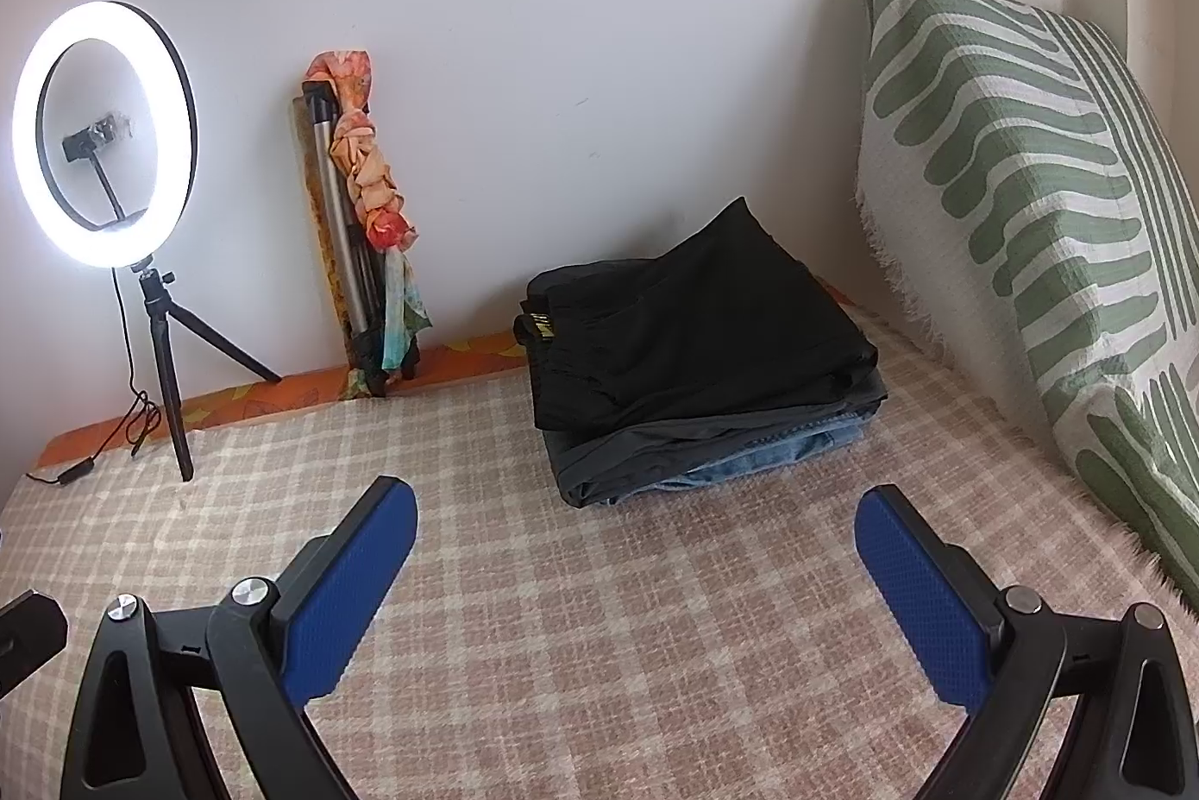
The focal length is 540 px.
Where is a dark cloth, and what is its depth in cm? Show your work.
Position in the image: (719, 324)
Opposite edges: (520, 339), (829, 295)
Size in the image = sqrt((829 - 520)^2 + (339 - 295)^2) = 312 px
Real size ≈ 24.0 cm
Depth = focal length * real size / size in the image = 540 * 24.0 / 312 = 41.5 cm
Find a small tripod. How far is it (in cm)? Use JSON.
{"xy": [202, 329], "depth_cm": 43.4}
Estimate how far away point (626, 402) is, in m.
0.339
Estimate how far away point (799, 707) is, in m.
0.220
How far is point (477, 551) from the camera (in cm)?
33.0
